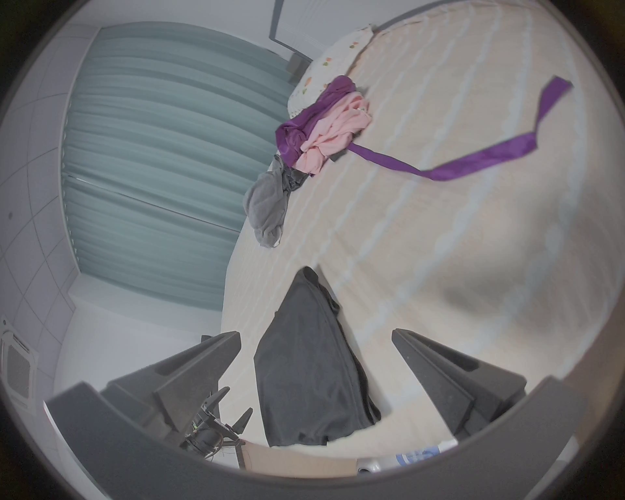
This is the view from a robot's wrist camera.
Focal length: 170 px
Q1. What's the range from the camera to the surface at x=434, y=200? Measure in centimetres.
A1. 14.7 cm

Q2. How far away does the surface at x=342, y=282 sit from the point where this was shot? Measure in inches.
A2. 9.0 in

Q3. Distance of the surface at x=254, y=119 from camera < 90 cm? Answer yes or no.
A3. no

